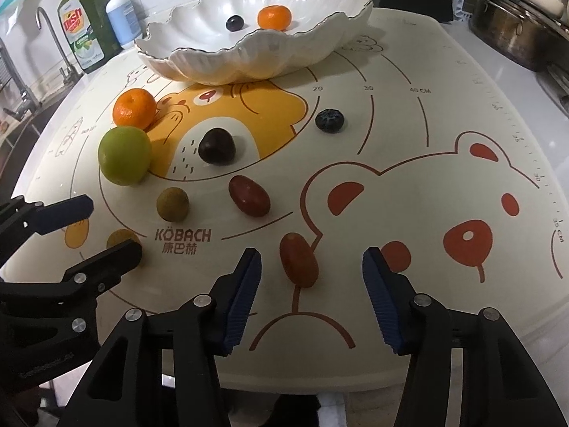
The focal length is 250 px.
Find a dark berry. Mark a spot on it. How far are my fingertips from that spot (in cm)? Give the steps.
Where the fingertips would meet: pixel (313, 255), depth: about 12.9 cm
Dark berry: pixel (328, 119), depth: about 17.6 cm
Forward = object depth - fingertip depth = 17.6 - 12.9 = 4.7 cm
Right of the fingertips: about 1.2 cm
Down from the fingertips: about -8.7 cm
Straight-line distance = sqrt(forward^2 + right^2 + down^2) = sqrt(4.7^2 + 1.2^2 + (-8.7)^2) = 10.0 cm
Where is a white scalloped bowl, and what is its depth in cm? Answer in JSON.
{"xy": [202, 62], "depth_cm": 16.0}
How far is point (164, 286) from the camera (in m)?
0.124
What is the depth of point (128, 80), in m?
0.273
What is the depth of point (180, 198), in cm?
14.0
